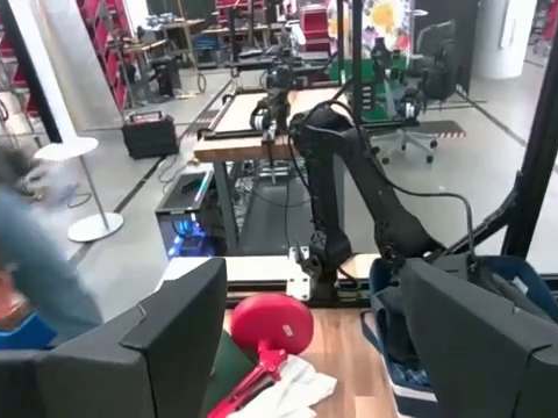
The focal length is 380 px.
Tell me which of the spot at column 478, row 186 and the spot at column 383, row 57 sits nearer to the lens.
the spot at column 383, row 57

The spot at column 138, row 207 from the spot at column 312, row 83, distance?
1.72 metres

closer one? the spot at column 129, row 167 / the spot at column 312, row 83
the spot at column 312, row 83

